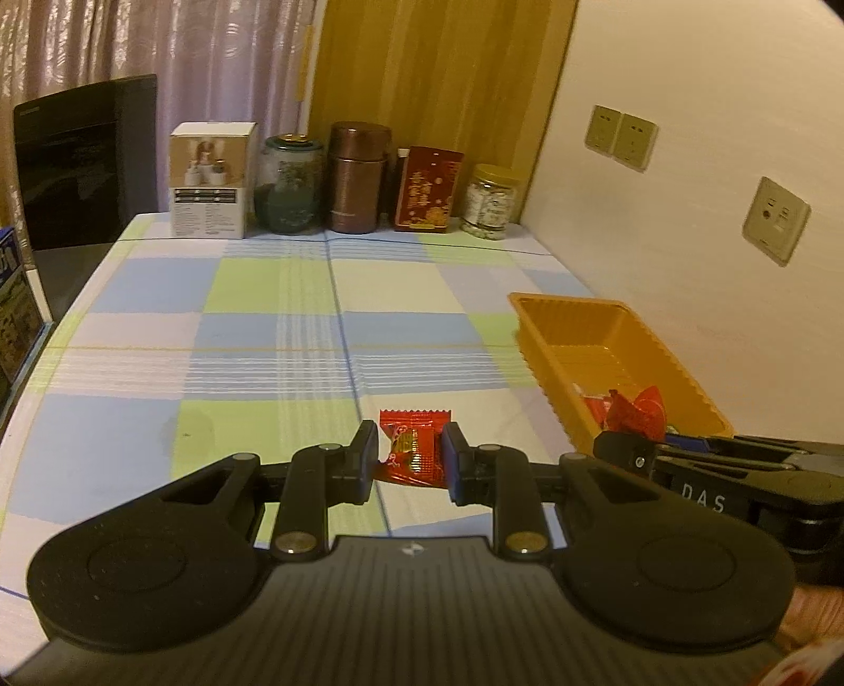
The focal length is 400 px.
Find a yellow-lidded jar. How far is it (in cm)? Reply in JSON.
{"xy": [490, 191], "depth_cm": 72.9}
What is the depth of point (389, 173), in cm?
69.9
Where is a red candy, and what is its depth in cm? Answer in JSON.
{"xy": [414, 463], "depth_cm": 14.8}
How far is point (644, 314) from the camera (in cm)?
56.5
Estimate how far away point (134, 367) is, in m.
0.351
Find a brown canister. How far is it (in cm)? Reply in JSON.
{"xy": [358, 146], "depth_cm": 61.2}
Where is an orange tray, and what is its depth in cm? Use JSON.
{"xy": [593, 346], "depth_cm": 53.6}
